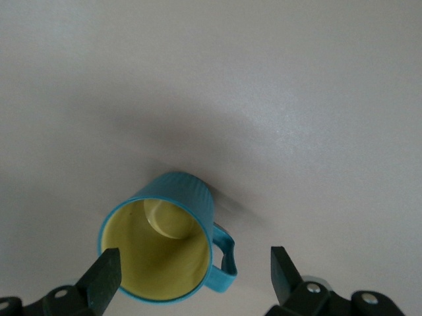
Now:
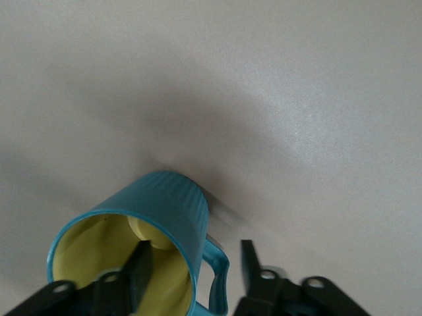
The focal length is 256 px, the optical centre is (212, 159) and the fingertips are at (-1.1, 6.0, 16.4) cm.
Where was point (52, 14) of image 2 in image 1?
[74, 53]
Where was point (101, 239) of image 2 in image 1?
[130, 231]
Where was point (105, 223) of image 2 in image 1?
[131, 217]
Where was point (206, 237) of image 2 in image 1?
[213, 224]
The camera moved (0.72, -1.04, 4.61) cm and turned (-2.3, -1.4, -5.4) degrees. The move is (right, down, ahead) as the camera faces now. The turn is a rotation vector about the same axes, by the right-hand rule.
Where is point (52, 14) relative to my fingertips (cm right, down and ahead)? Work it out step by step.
In image 1: (74, 53)
Lens distortion: small
Without the rotation = (74, 53) rotated by (2.3, 1.4, 5.4) degrees = (91, 30)
Parallax in x = 91 - 52 = 39 px
Pixels from centre = 91 - 212 = -121 px
Depth = (focal length × move right - pixels from centre × move ahead) / parallax = (256 × 0.72 - (-121) × 4.61) / 39 = (184.32 - (-557.81)) / 39 = 742.13 / 39 = 19.0 cm
Right of the camera ≈ -12.0 cm
Down from the camera ≈ -10.9 cm
Offset = (right, down, depth) - fingertips = (-12.0, -10.9, 19.0) - (-1.1, 6.0, 16.4) = (-10.9, -16.9, 2.6) cm
Between the fingers? no
